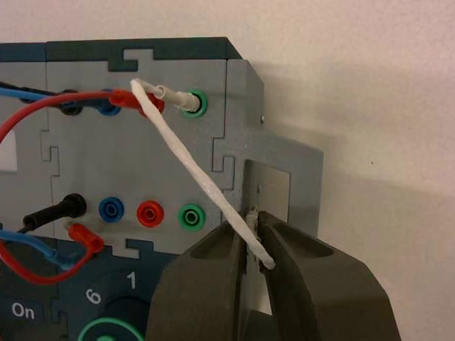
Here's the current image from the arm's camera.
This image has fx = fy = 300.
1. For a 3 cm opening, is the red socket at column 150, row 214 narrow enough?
yes
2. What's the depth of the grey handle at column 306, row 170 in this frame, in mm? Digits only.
139
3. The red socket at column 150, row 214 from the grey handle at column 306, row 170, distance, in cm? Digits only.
8
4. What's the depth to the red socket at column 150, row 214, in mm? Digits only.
158
